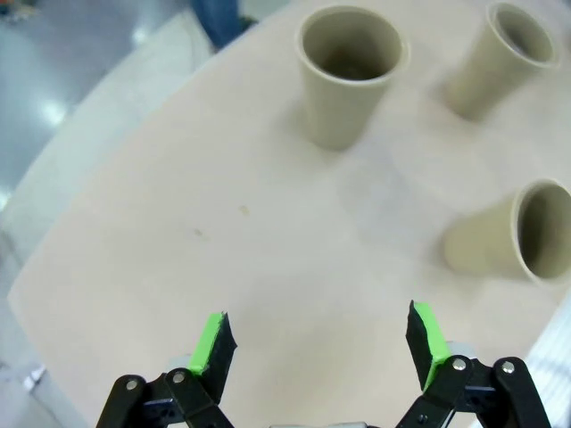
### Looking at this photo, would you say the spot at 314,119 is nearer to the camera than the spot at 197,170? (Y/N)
Y.

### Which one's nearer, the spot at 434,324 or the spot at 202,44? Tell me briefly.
It looks like the spot at 434,324 is nearer.

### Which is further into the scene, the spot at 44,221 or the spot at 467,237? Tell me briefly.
The spot at 44,221 is further away.

